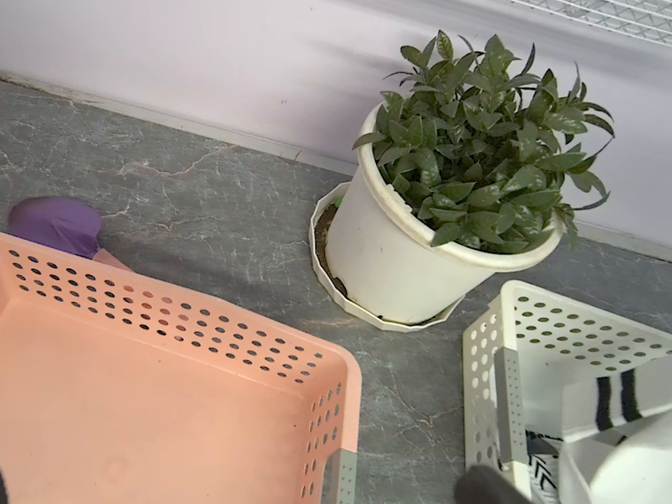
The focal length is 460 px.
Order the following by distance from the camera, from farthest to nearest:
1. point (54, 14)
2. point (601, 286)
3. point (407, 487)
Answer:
point (601, 286), point (54, 14), point (407, 487)

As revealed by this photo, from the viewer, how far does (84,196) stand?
0.423 meters

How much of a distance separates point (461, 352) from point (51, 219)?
0.406 meters

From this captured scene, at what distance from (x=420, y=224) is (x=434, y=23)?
9.01 inches

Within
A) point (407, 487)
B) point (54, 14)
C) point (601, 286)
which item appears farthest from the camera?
point (601, 286)

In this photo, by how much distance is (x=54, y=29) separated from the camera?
44.5cm

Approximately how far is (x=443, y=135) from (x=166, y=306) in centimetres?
24.9

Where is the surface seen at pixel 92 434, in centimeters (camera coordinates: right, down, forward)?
(-18.4, 13.1, 32.3)

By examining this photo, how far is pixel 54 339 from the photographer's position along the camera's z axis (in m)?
0.343

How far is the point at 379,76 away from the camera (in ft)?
1.706

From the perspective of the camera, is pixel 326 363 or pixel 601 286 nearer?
pixel 326 363

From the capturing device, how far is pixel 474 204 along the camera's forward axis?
362mm

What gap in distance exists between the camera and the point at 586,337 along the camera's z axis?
50.5 centimetres

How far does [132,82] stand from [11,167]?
16.9 cm

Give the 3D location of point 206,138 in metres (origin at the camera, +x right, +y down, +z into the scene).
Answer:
(-0.152, -0.125, 0.519)

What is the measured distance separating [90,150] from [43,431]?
0.898 feet

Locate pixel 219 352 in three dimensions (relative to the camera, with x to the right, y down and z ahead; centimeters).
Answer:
(-9.7, 7.8, 37.3)

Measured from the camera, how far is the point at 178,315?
0.341 meters

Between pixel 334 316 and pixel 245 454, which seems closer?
pixel 245 454

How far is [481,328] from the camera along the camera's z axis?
46.4 cm

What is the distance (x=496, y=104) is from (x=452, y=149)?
0.134ft

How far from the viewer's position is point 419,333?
48.8cm

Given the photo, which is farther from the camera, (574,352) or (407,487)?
(574,352)
